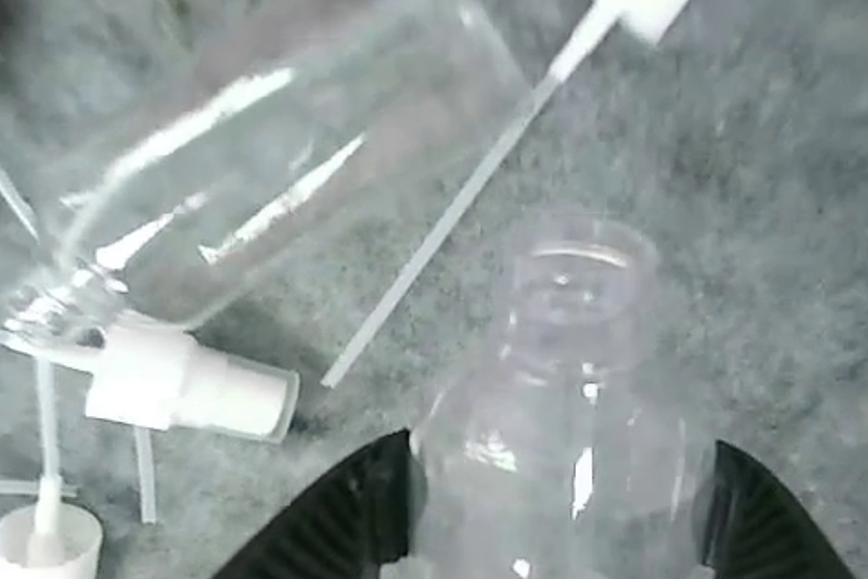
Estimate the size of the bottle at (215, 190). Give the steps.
True span ≈ 13.6 cm
Edges: (17, 333), (477, 2)
Apparent span = sqrt((477 - 17)^2 + (333 - 2)^2) = 567 px
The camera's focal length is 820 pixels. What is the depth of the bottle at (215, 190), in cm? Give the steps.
Depth = focal length * true span / apparent span = 820 * 13.6 / 567 = 19.7 cm
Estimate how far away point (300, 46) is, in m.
0.184
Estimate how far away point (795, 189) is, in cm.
19.0
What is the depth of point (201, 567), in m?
0.217
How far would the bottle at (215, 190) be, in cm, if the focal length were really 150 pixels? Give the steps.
Depth = focal length * true span / apparent span = 150 * 13.6 / 567 = 3.6 cm
